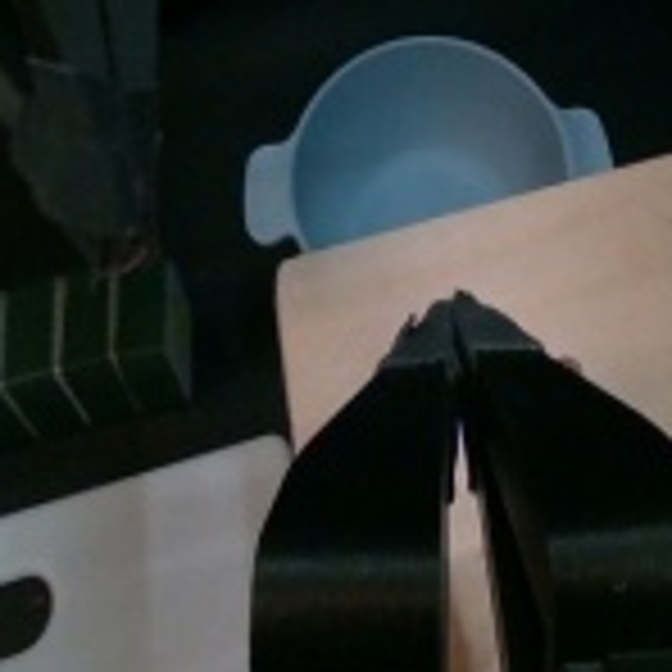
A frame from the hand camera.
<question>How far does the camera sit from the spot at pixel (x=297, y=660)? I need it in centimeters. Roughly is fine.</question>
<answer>Approx. 7 cm.</answer>
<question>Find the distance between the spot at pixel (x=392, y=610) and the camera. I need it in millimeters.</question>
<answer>Approx. 73 mm.</answer>
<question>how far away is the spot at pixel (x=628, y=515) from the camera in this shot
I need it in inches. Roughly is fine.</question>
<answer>Approx. 3 in.</answer>
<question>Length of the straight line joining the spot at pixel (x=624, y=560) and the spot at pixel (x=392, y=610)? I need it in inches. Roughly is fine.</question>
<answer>Approx. 1 in.</answer>
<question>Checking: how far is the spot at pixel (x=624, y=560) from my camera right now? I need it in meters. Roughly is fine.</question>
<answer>Approx. 0.07 m.</answer>
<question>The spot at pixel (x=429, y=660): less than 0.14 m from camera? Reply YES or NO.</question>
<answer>YES.</answer>
